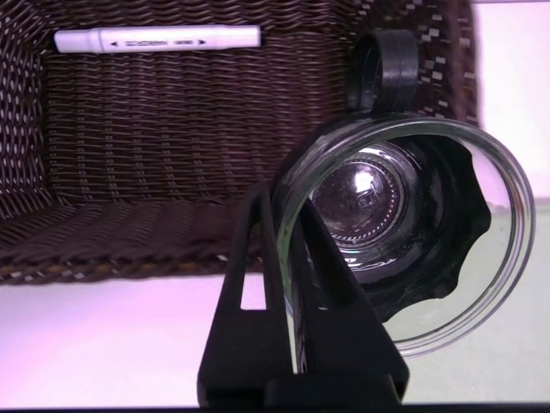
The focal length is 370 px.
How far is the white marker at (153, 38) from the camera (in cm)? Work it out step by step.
Physical span ~ 15.2 cm
Opposite edges: (54, 42), (260, 35)
Apparent span = sqrt((260 - 54)**2 + (42 - 35)**2) = 206 px
Distance = focal length * physical span / apparent span = 370 * 15.2 / 206 = 27.3 cm
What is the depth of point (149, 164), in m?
0.276
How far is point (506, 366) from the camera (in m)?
0.273
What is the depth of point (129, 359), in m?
0.273
